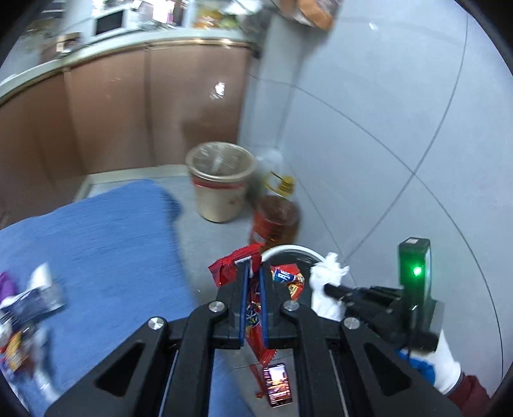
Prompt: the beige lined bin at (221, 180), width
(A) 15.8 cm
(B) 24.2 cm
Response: (B) 24.2 cm

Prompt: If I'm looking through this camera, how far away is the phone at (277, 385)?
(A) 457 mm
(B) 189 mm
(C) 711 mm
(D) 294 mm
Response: (A) 457 mm

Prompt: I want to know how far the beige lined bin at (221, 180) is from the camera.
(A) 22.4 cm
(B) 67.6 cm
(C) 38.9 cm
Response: (B) 67.6 cm

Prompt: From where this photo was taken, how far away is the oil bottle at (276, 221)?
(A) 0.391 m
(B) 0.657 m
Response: (B) 0.657 m

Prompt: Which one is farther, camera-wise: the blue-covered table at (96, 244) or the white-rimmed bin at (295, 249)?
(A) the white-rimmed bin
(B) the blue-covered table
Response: (A) the white-rimmed bin

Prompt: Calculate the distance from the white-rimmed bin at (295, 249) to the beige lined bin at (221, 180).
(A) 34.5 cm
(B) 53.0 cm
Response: (A) 34.5 cm

